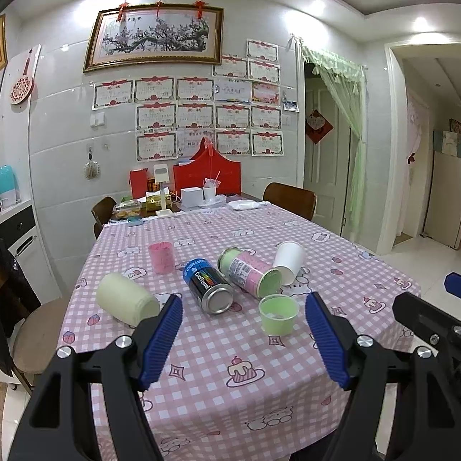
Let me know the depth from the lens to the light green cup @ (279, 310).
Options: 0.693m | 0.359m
0.359m
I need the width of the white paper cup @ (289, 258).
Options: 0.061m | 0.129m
0.061m
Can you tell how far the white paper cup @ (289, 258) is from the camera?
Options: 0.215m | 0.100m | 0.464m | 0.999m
0.464m
